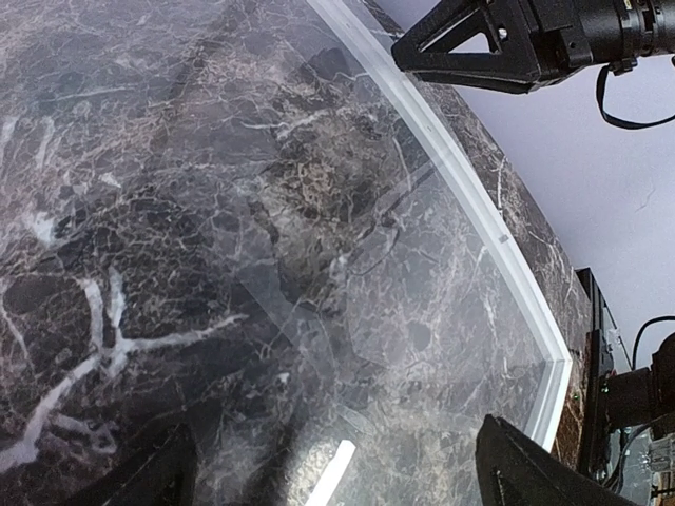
Along the camera's viewing axis, point (188, 18) is 163 millimetres out.
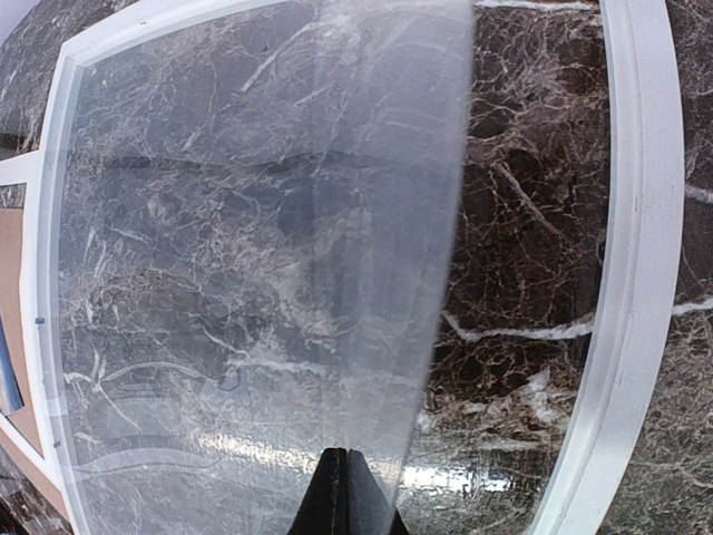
Along the camera's viewing axis, point (325, 86) is 133 millimetres out.
